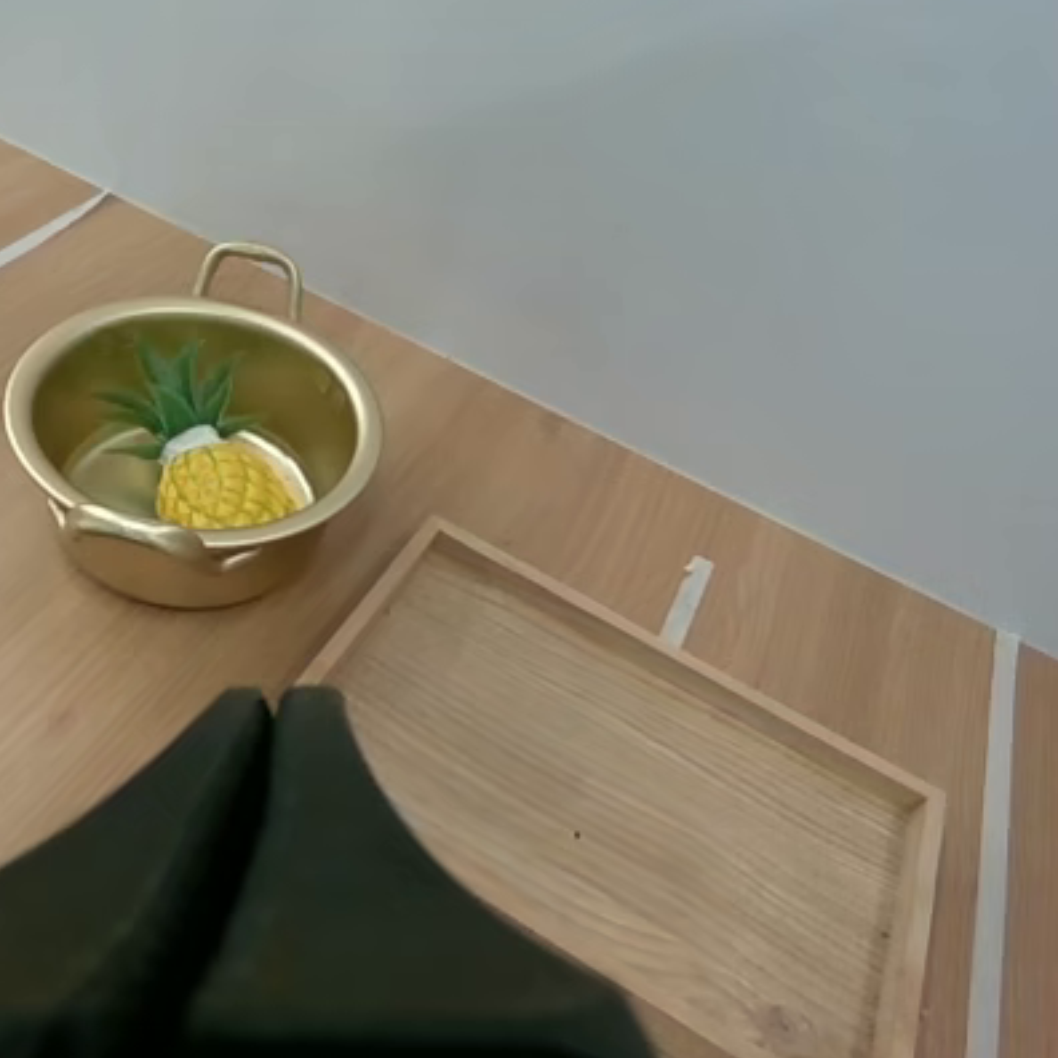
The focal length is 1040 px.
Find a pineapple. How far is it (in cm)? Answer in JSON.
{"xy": [220, 482], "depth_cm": 45.5}
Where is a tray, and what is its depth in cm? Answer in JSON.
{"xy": [671, 829], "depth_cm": 42.5}
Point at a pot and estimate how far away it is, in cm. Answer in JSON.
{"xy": [311, 396], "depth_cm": 52.1}
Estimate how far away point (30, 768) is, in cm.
39.9
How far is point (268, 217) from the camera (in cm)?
65.0
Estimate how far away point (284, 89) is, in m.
0.593
